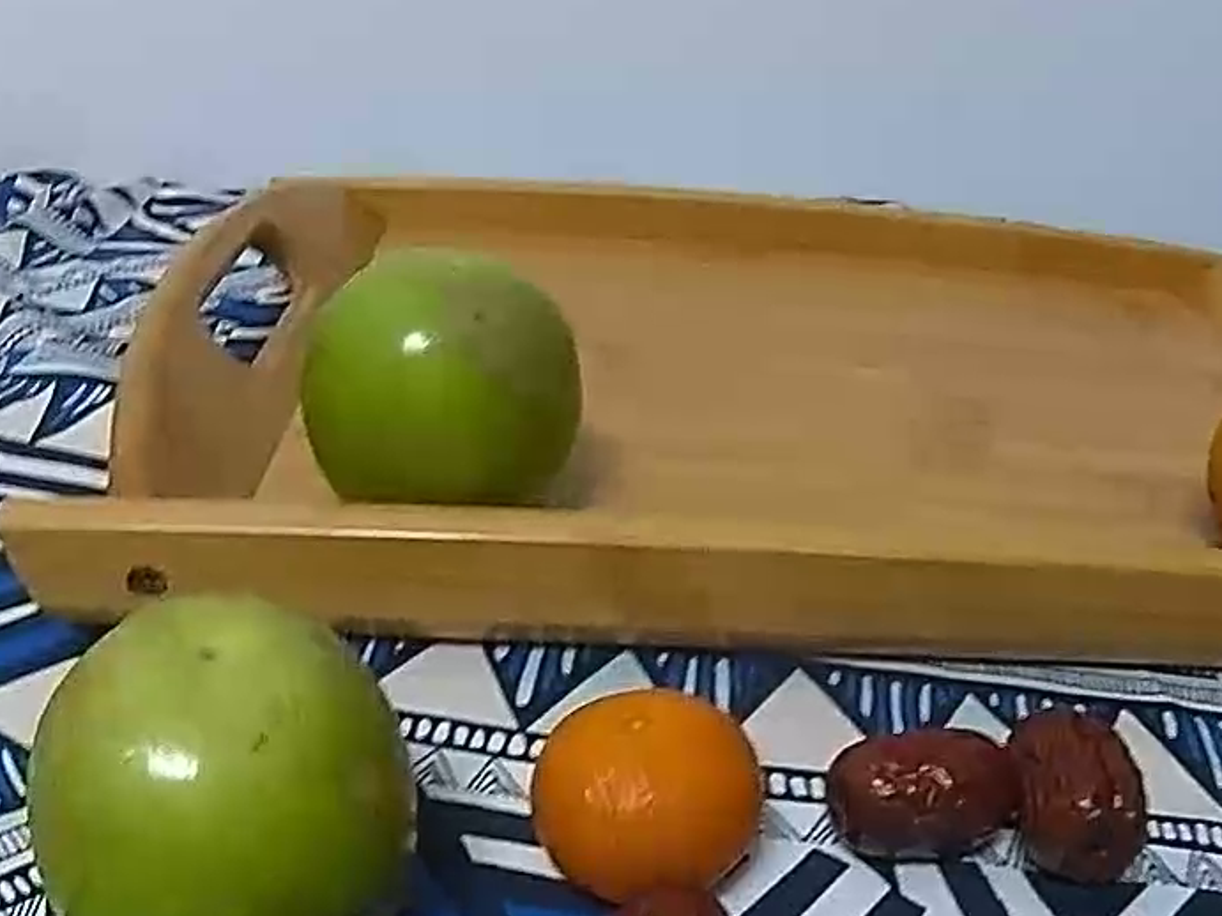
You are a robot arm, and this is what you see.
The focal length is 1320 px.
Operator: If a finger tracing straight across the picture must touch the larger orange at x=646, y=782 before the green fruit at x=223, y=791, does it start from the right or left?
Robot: right
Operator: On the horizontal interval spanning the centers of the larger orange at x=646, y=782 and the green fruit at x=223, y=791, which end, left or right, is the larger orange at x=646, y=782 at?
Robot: right
